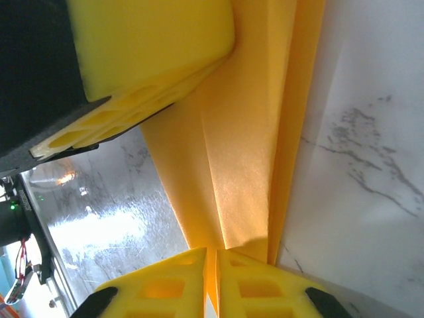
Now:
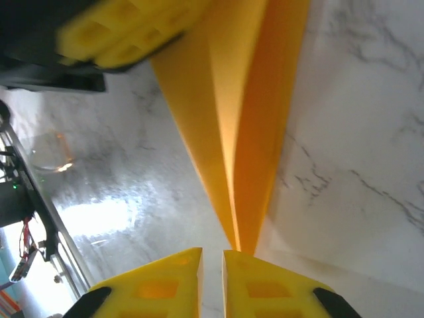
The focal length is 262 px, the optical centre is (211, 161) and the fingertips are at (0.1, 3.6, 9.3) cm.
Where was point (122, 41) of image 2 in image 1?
[103, 129]
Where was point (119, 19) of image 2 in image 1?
[97, 122]
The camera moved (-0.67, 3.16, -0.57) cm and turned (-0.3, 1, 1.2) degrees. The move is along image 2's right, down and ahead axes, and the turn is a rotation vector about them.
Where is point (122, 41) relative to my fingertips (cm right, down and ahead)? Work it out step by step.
Same point in image 1: (103, 129)
Lens distortion: small
With the camera's turn undone = (103, 129) rotated by (0.3, -1, -1.2) degrees = (97, 130)
Parallax in y = 130 - 41 = 89 px
Pixels from centre = 130 - 161 = -31 px
Depth = (focal length · move down - pixels from centre · move ahead) / parallax = (262 · 3.16 - (-31) · (-0.57)) / 89 = (827.92 - 17.67) / 89 = 810.25 / 89 = 9.1 cm
Right of the camera = (x - centre x) · depth / focal length = (122 - 211) · 9.1 / 262 = -3.1 cm
Down from the camera = (y - centre y) · depth / focal length = (41 - 161) · 9.1 / 262 = -4.2 cm
From the fingertips = (right, down, depth) - fingertips = (-3.1, -4.2, 9.1) - (0.1, 3.6, 9.3) = (-3.2, -7.8, -0.2) cm
Between the fingers? no
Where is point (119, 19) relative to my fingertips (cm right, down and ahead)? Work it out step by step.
Same point in image 1: (97, 122)
Lens distortion: small
With the camera's turn undone = (97, 122) rotated by (0.3, -1, -1.2) degrees = (91, 123)
Parallax in y = 123 - 19 = 104 px
Pixels from centre = 123 - 161 = -38 px
Depth = (focal length · move down - pixels from centre · move ahead) / parallax = (262 · 3.16 - (-38) · (-0.57)) / 104 = (827.92 - 21.66) / 104 = 806.26 / 104 = 7.8 cm
Right of the camera = (x - centre x) · depth / focal length = (119 - 211) · 7.8 / 262 = -2.7 cm
Down from the camera = (y - centre y) · depth / focal length = (19 - 161) · 7.8 / 262 = -4.2 cm
From the fingertips = (right, down, depth) - fingertips = (-2.7, -4.2, 7.8) - (0.1, 3.6, 9.3) = (-2.8, -7.8, -1.5) cm
Between the fingers? no
